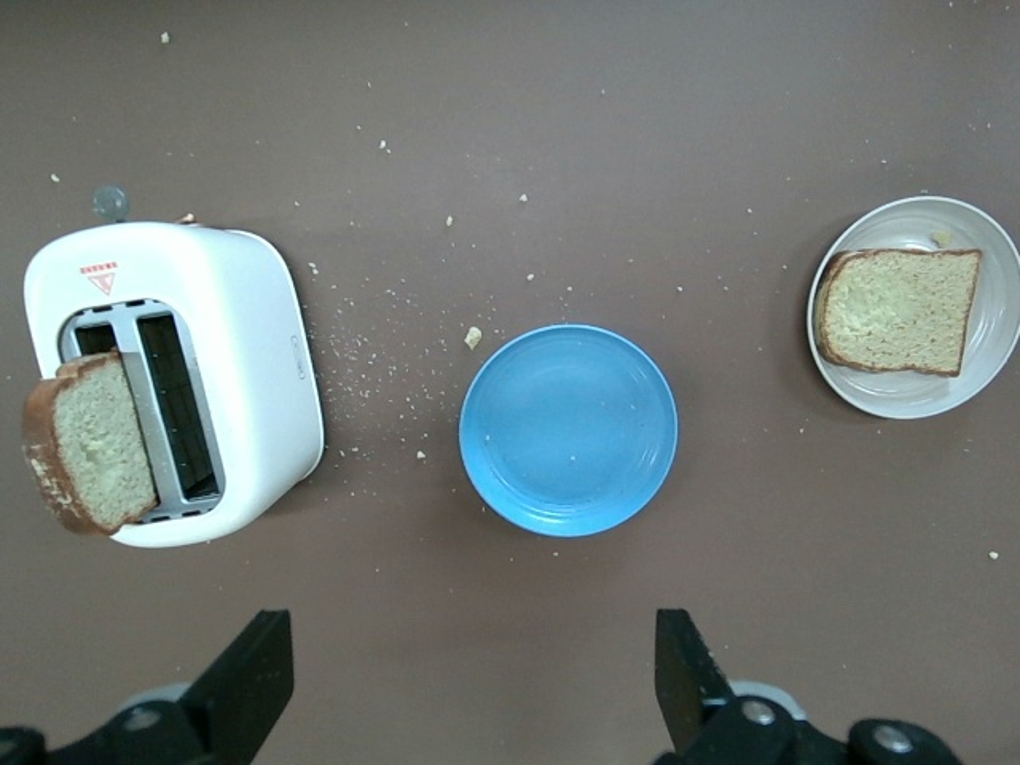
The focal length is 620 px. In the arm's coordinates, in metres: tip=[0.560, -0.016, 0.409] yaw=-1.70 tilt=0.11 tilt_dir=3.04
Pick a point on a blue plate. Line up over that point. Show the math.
Blue plate: at (568, 418)
Going straight down, the gripper lands at: (502, 370)
Gap right in the image ≈ 0.060 m
Gap up in the image ≈ -0.047 m
Image right, in the arm's axes = (cos(yaw), sin(yaw)) = (cos(-1.70), sin(-1.70)) = (-0.129, -0.992)
Image up, in the arm's axes = (-sin(yaw), cos(yaw)) = (0.992, -0.129)
Move = gap right × image right + gap up × image up = 0.060 × (-0.129, -0.992) + (-0.047) × (0.992, -0.129) = (-0.054, -0.053) m
Target = tip + move = (0.560, -0.016) + (-0.054, -0.053) = (0.506, -0.069) m
Distance to move = √((-0.054)² + (-0.053)²) = 0.076 m
Lined up before the move (within 0.02 m)? 0.076 ≥ 0.02, so no
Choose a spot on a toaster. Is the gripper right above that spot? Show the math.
Toaster: at (196, 306)
Going straight down, the gripper lands at: (502, 370)
Gap right in the image ≈ -0.195 m
Gap up in the image ≈ 0.071 m
Image right, in the arm's axes = (cos(yaw), sin(yaw)) = (cos(-1.70), sin(-1.70)) = (-0.129, -0.992)
Image up, in the arm's axes = (-sin(yaw), cos(yaw)) = (0.992, -0.129)
Move = gap right × image right + gap up × image up = -0.195 × (-0.129, -0.992) + 0.071 × (0.992, -0.129) = (0.096, 0.184) m
Target = tip + move = (0.560, -0.016) + (0.096, 0.184) = (0.656, 0.168) m
Distance to move = √(0.096² + 0.184²) = 0.208 m
Lined up (within 0.02 m)? 0.208 ≥ 0.02, so no
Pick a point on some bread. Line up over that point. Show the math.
Bread: at (86, 458)
Going straight down, the gripper lands at: (502, 370)
Gap right in the image ≈ -0.245 m
Gap up in the image ≈ -0.014 m
Image right, in the arm's axes = (cos(yaw), sin(yaw)) = (cos(-1.70), sin(-1.70)) = (-0.129, -0.992)
Image up, in the arm's axes = (-sin(yaw), cos(yaw)) = (0.992, -0.129)
Move = gap right × image right + gap up × image up = -0.245 × (-0.129, -0.992) + (-0.014) × (0.992, -0.129) = (0.018, 0.245) m
Target = tip + move = (0.560, -0.016) + (0.018, 0.245) = (0.578, 0.229) m
Distance to move = √(0.018² + 0.245²) = 0.246 m
Lined up before the move (within 0.02 m)? 0.246 ≥ 0.02, so no
